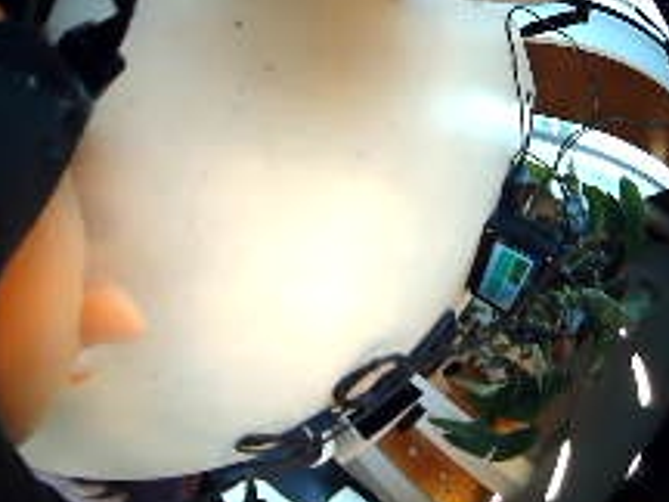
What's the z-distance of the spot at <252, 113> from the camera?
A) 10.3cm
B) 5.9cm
B
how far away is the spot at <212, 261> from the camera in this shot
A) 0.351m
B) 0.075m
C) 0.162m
B
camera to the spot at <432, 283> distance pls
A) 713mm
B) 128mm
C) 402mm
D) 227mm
D
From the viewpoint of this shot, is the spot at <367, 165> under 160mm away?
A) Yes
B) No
A
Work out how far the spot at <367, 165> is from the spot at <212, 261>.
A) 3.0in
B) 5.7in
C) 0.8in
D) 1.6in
A
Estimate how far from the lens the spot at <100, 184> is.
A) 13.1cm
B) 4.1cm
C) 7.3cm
B
